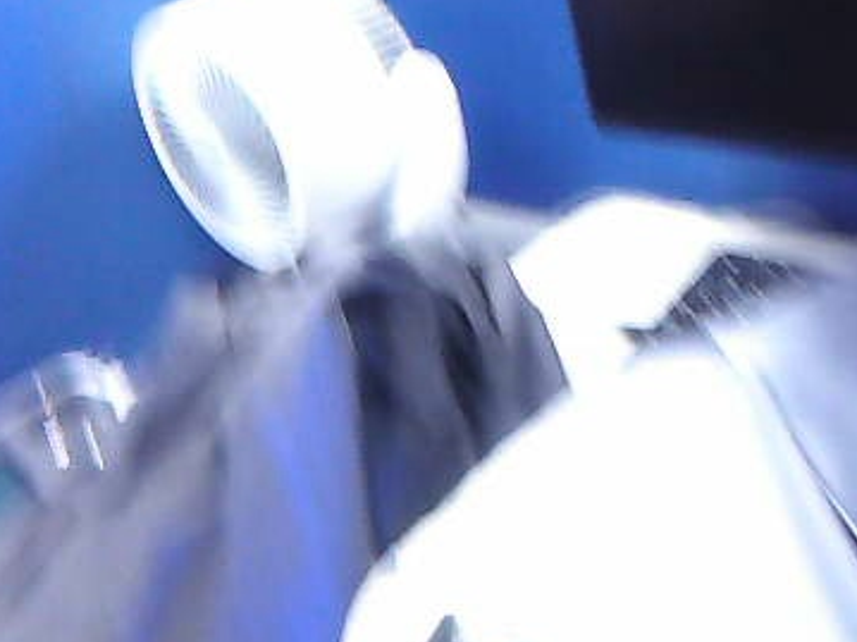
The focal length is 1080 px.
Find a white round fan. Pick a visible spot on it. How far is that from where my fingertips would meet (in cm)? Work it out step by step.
Where the fingertips would meet: pixel (470, 622), depth ≈ 9.6 cm
White round fan: pixel (301, 125), depth ≈ 75.0 cm
Forward = object depth − fingertip depth = 75.0 − 9.6 = 65.4 cm
Right of the fingertips ≈ -17.8 cm
Down from the fingertips ≈ -8.8 cm
Total distance = √(forward² + right² + down²) = √(65.4² + (-17.8)² + (-8.8)²) = 68.3 cm
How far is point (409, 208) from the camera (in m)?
0.809
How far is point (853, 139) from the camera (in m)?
0.630
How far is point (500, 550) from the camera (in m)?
0.473
